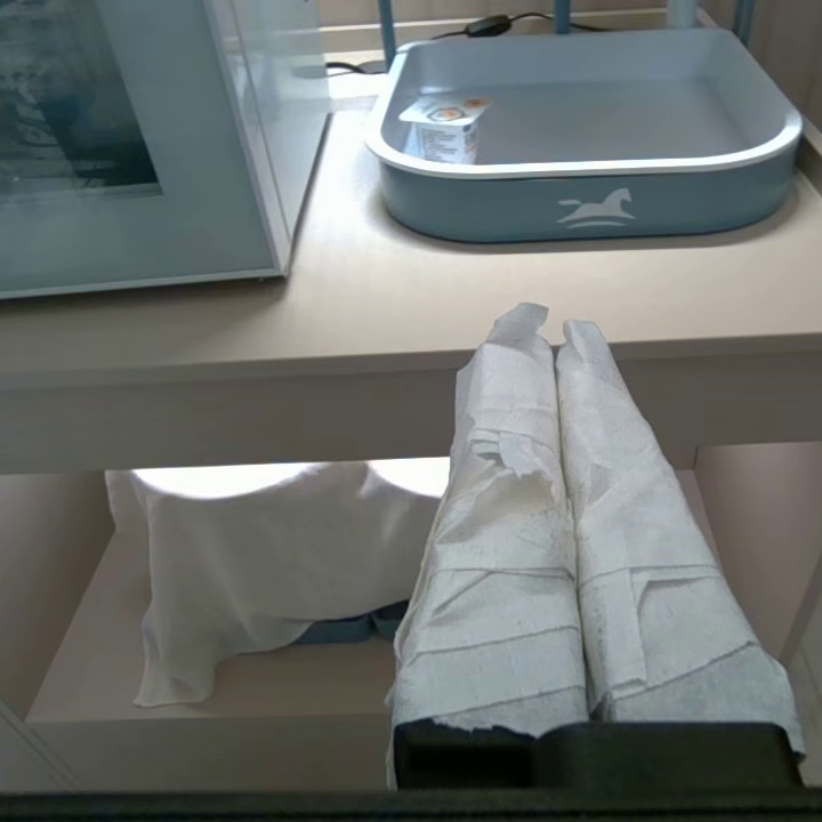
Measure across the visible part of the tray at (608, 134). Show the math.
Real span ≈ 32.9 cm
Edge pixels: (368, 145), (801, 126)
Span in pixels = √((801 - 368)² + (145 - 126)²) = 433 px
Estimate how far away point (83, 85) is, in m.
0.427
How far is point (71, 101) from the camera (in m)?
0.433
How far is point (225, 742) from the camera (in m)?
0.848
